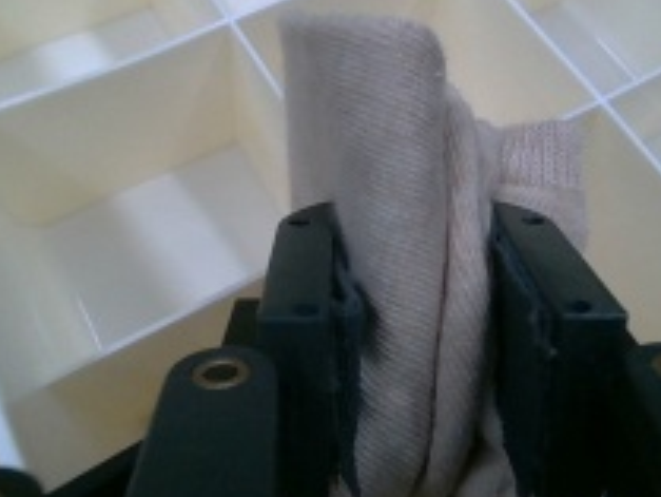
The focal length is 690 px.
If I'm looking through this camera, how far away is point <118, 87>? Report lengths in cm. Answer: 15.1 cm
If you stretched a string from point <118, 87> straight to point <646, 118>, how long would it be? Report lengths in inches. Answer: 5.3 in
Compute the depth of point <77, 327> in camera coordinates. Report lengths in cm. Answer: 16.9 cm
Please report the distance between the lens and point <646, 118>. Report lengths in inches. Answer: 7.1 in
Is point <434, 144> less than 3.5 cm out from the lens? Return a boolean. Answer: False
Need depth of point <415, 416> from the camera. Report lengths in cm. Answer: 8.5 cm
